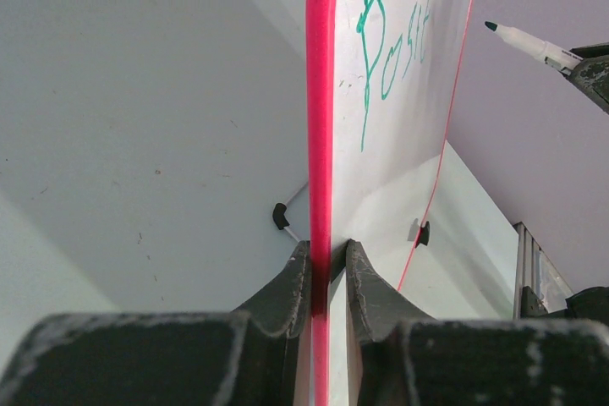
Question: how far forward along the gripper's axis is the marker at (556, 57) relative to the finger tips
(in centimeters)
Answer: Around 10.8 cm to go.

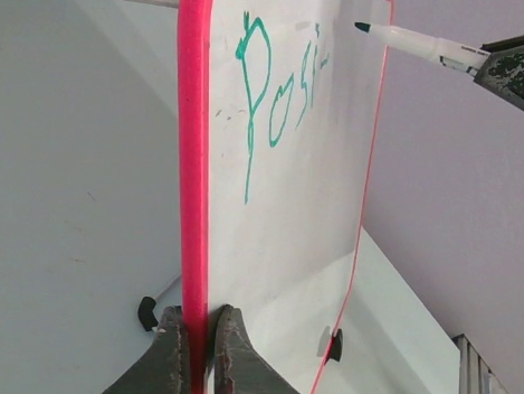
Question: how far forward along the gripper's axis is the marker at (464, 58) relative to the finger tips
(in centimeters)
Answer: Around 12.0 cm to go.

